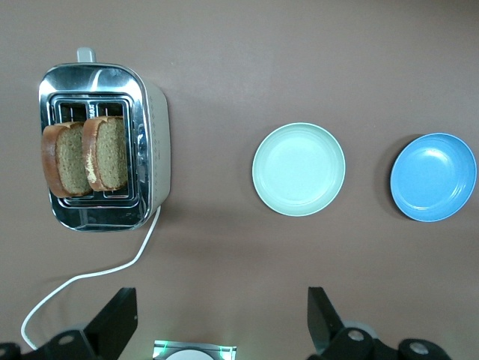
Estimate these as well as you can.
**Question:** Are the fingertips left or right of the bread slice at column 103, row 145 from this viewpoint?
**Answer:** right

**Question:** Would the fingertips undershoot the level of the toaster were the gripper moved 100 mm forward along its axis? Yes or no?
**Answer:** yes

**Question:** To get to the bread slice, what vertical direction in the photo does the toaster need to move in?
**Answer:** down

